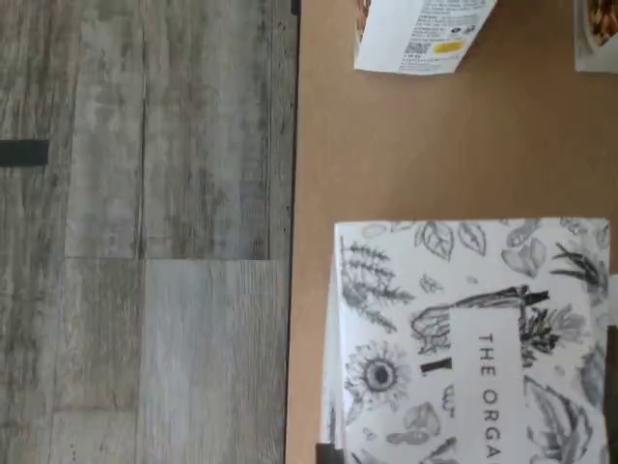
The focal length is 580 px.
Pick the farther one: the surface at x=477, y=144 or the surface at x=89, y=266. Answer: the surface at x=89, y=266
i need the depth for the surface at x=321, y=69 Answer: approx. 33.6 cm
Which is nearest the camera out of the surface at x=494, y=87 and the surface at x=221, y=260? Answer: the surface at x=494, y=87
